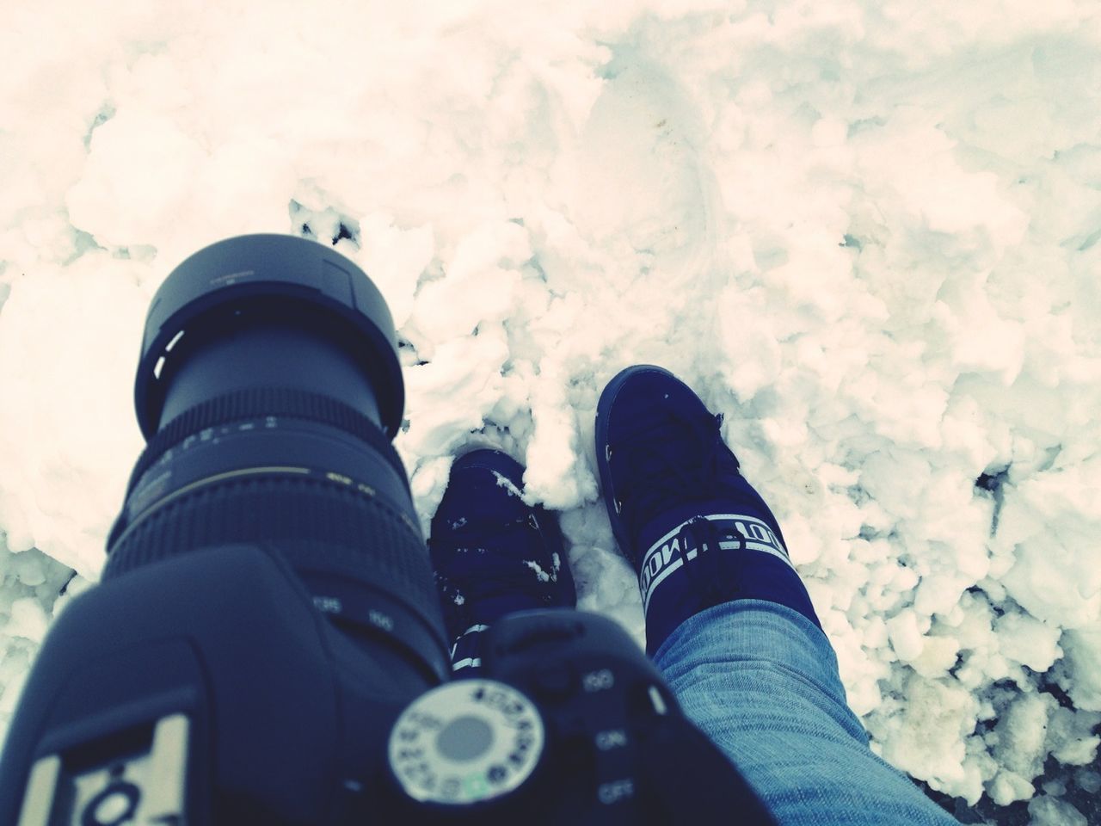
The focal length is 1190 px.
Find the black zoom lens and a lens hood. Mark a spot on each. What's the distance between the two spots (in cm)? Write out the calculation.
Black zoom lens: at (282, 436), depth ≈ 34.1 cm
Lens hood: at (260, 286), depth ≈ 37.0 cm
Gap across the image ≈ 4.8 cm
Depth gap = 37.0 - 34.1 = 2.9 cm
Total distance = √(gap across the image² + depth gap²) = √(4.8² + 2.9²) = 5.6 cm
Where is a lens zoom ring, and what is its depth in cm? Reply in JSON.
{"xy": [289, 527], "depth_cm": 31.2}
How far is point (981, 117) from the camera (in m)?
0.553
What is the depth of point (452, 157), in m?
0.546
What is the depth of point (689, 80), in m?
0.551
